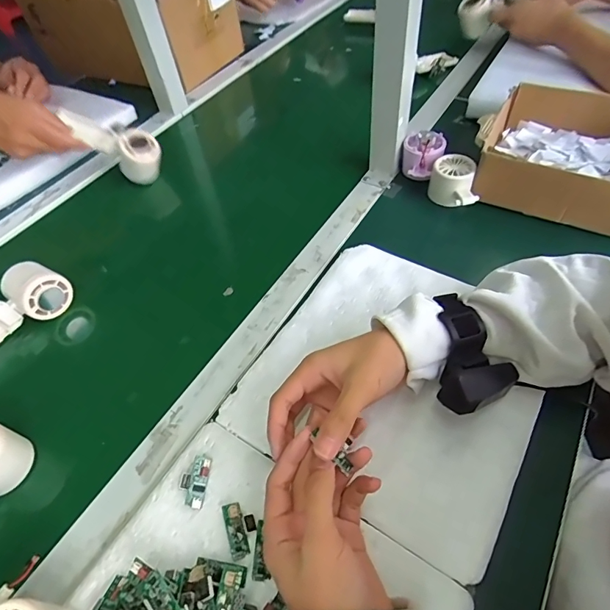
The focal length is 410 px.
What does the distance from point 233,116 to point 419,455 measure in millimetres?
870

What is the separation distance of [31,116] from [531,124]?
70.7 cm

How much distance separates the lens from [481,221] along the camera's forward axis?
1.837 ft

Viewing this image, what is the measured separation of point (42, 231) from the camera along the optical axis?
720 mm

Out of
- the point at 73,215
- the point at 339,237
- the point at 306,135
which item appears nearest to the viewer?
the point at 339,237

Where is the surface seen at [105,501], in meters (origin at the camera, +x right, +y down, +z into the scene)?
(-0.172, 0.170, 0.353)

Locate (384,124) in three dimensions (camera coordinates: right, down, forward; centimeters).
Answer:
(10.6, -24.1, 54.6)

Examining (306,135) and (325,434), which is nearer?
(325,434)

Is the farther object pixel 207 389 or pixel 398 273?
pixel 398 273

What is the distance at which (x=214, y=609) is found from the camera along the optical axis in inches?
10.96

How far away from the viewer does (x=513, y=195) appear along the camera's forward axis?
50.6 centimetres

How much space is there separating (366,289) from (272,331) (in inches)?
4.60

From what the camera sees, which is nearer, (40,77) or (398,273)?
(398,273)

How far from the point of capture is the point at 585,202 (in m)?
0.47

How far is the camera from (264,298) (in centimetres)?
48.3

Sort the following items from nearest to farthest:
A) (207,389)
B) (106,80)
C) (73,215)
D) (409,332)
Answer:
(409,332) → (207,389) → (73,215) → (106,80)

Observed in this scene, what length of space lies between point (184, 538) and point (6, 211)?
57.4 centimetres

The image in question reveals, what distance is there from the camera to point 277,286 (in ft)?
1.61

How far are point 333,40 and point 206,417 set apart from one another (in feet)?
3.18

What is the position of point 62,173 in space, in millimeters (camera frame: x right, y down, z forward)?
(-372, -202, 627)

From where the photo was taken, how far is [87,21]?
0.75m

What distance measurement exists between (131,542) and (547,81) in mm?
896

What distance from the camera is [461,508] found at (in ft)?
1.07
